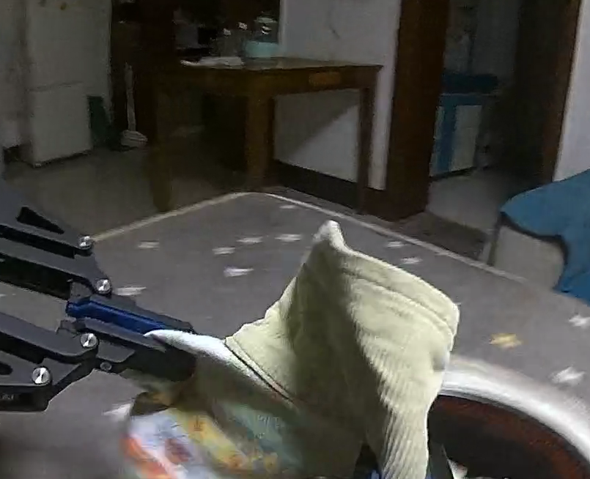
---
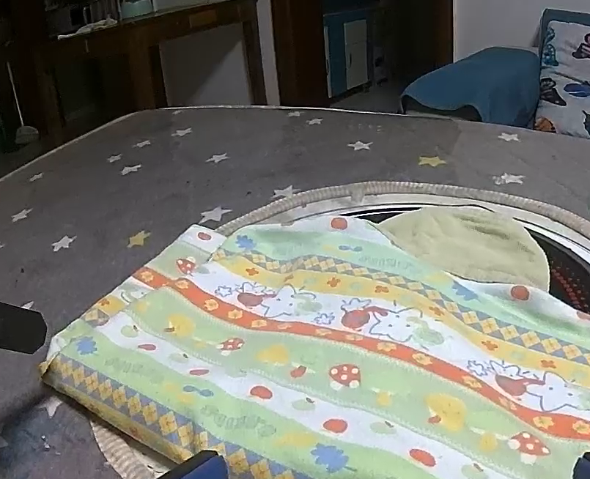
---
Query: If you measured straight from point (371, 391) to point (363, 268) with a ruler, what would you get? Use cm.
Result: 9 centimeters
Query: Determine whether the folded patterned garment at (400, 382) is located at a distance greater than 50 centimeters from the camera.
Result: no
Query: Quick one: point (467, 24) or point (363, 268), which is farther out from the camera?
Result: point (467, 24)
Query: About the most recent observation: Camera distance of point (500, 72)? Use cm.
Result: 139 centimeters
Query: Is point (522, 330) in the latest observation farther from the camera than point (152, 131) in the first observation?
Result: no
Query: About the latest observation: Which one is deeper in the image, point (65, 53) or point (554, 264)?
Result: point (65, 53)
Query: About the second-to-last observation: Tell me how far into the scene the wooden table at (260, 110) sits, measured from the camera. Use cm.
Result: 209 centimeters
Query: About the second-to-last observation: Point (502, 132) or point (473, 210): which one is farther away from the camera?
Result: point (502, 132)
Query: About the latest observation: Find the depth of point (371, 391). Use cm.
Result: 20 centimeters
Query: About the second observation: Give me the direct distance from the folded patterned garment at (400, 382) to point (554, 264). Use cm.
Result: 16 centimeters
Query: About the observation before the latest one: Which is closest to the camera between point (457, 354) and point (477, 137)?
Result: point (457, 354)
